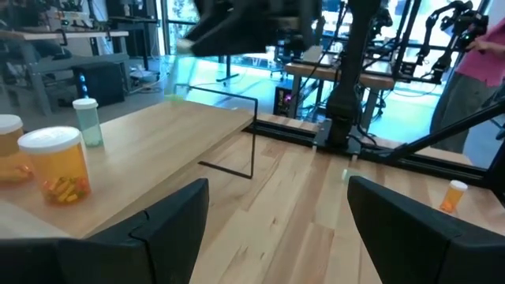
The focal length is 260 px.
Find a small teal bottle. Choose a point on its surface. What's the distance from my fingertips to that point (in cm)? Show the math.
Where the fingertips would meet: at (278, 189), depth ≈ 11.0 cm
Small teal bottle: at (84, 105), depth ≈ 32.3 cm
Ahead = object depth - fingertip depth = 32.3 - 11.0 = 21.3 cm
Right of the fingertips ≈ -22.7 cm
Down from the fingertips ≈ -6.9 cm
Straight-line distance = sqrt(ahead^2 + right^2 + down^2) = sqrt(21.3^2 + (-22.7)^2 + (-6.9)^2) = 31.9 cm
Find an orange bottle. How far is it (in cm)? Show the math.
Position in the image: (16, 174)
Edge pixels: (16, 116), (16, 184)
Apparent size = 184 - 116 = 68 px
True size ≈ 7.1 cm
Depth = focal length * true size / apparent size = 260 * 7.1 / 68 = 27.1 cm
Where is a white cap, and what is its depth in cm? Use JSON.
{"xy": [48, 140], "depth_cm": 22.0}
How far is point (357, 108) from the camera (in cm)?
63.8
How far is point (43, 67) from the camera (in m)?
2.671
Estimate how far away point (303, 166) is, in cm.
63.1
